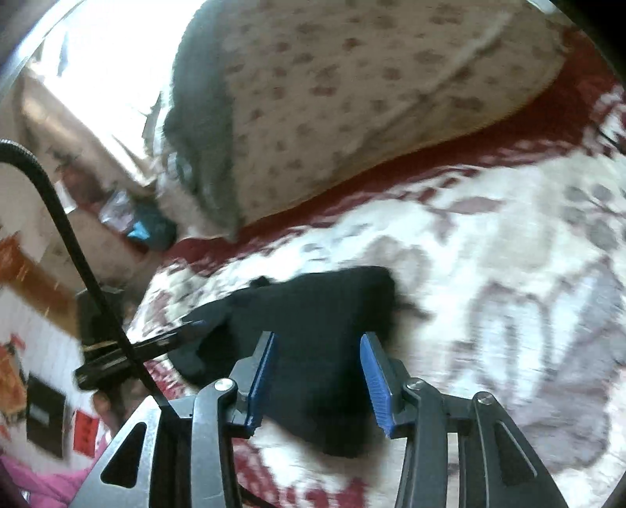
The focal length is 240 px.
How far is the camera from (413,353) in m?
0.141

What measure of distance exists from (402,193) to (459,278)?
150 mm

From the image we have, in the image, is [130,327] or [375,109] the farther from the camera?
[130,327]

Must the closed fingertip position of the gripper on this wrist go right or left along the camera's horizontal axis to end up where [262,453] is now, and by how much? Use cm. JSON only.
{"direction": "left", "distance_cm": 5.2}

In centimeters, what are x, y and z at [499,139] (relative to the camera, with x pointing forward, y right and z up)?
(19.9, 23.1, 17.3)

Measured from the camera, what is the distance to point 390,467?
105 mm

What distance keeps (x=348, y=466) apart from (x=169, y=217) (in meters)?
1.114

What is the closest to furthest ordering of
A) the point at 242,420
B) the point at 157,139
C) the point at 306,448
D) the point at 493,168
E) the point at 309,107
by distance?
the point at 242,420, the point at 306,448, the point at 493,168, the point at 309,107, the point at 157,139

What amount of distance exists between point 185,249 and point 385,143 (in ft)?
2.287

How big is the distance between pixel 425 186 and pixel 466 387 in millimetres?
214

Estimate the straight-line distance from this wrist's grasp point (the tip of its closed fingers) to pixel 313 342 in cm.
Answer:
1.4

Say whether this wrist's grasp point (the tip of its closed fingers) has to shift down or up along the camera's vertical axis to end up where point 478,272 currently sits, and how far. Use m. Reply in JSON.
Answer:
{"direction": "up", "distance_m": 0.040}

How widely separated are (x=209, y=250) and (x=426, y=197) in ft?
2.191

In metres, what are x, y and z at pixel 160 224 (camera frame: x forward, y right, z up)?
(1.054, -0.806, 0.280)

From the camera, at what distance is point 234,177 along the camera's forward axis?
55.0 centimetres

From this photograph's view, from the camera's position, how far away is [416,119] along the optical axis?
27.6cm

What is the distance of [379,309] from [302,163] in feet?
1.215

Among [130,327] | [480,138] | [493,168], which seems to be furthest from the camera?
[130,327]

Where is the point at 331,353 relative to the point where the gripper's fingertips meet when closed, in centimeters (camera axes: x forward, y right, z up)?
(0.2, 0.8, -0.6)

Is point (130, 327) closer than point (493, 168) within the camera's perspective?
No

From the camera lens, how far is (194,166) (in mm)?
556

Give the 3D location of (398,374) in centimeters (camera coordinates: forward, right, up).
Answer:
(7.9, 3.0, -3.5)

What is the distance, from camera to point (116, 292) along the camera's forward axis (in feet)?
0.808

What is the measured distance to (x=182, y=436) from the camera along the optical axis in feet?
0.187

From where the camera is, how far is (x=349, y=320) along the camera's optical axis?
5.41 inches

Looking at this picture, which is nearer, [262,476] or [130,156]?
[262,476]

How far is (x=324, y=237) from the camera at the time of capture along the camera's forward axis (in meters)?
0.321
